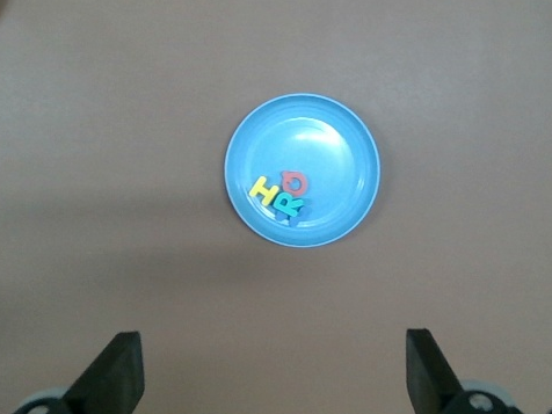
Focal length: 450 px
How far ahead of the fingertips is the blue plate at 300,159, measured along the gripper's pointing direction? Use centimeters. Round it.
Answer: about 43 centimeters
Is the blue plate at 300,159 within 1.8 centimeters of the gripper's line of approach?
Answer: no
